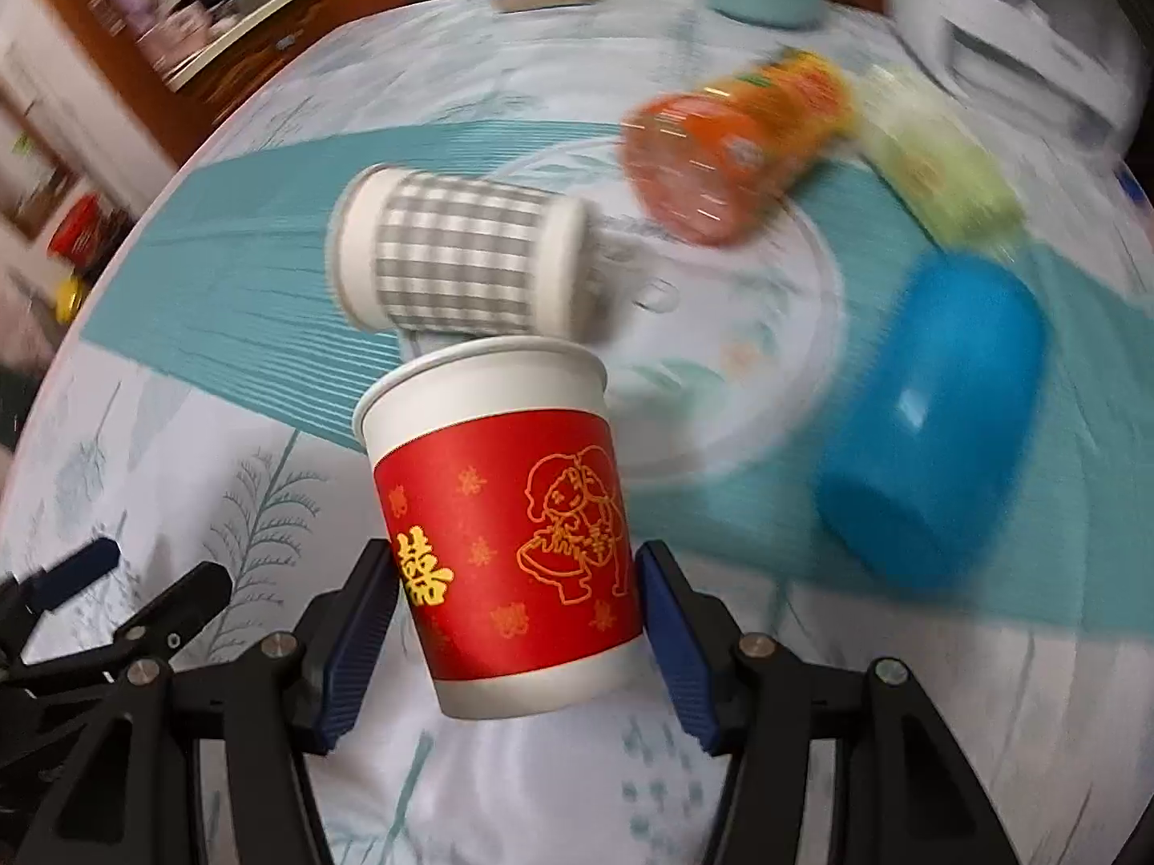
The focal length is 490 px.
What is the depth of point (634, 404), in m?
0.176
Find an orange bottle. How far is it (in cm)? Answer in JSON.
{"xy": [708, 160], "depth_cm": 15.1}
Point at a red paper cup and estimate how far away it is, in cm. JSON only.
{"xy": [490, 438], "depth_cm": 9.5}
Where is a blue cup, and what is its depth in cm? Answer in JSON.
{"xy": [917, 471], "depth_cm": 9.3}
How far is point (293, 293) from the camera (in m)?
0.250
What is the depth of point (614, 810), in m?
0.119
